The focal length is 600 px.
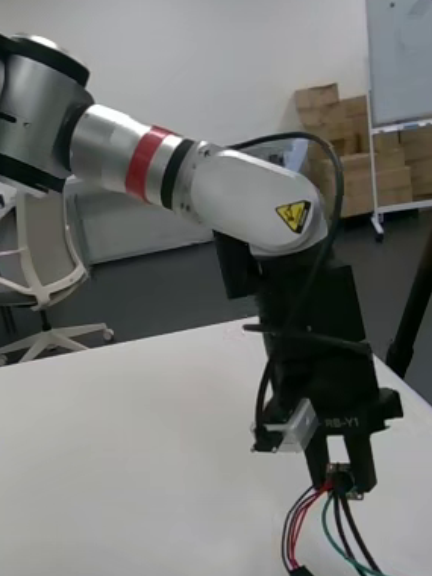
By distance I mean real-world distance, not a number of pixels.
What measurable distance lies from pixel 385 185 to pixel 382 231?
374 mm

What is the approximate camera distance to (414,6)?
4.328 metres

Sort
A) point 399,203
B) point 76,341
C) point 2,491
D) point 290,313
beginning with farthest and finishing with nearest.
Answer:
point 399,203
point 76,341
point 2,491
point 290,313

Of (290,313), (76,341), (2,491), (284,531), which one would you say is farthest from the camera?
(76,341)

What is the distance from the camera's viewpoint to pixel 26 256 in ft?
9.716

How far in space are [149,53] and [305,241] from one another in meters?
4.863

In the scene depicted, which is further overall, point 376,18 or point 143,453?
point 376,18

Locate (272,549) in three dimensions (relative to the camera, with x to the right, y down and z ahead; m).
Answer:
(0.055, 0.256, 0.568)

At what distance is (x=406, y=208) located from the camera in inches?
191.69

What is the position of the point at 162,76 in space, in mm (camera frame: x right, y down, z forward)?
(-438, -1710, 4982)

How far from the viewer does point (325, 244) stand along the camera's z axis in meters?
0.496

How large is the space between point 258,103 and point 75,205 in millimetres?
1732

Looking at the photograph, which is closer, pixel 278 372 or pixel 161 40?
pixel 278 372

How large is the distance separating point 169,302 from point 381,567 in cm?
340.7

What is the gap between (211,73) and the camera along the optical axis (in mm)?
5020

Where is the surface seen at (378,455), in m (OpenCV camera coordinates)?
(0.191, 0.198, 0.705)

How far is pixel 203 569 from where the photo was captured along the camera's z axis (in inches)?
21.69

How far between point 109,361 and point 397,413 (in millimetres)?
732

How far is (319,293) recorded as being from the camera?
50.0 cm

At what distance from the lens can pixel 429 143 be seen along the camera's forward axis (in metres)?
4.751

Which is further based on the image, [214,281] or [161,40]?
[161,40]

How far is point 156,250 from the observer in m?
5.170

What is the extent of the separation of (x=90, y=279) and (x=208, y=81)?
1885 millimetres
